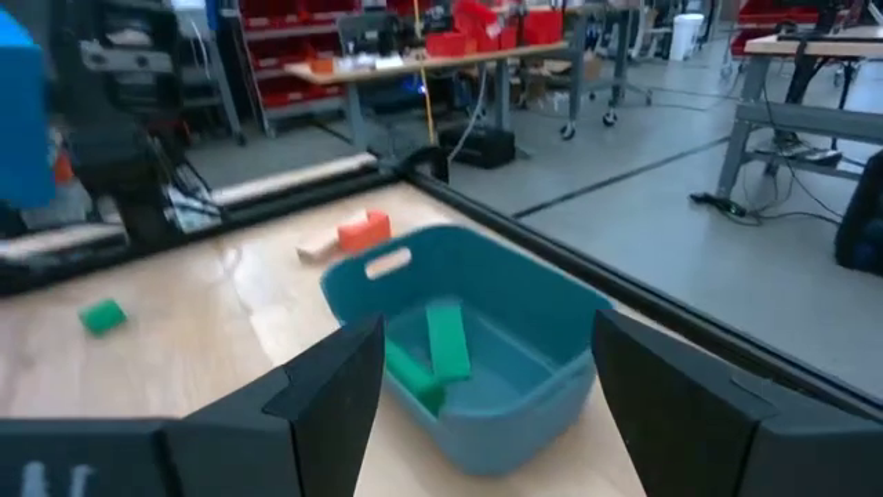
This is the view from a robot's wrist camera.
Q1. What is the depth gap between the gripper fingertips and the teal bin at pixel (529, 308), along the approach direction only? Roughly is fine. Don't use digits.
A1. Twenty-three centimetres.

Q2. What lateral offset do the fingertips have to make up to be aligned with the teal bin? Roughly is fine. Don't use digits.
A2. Right six centimetres.

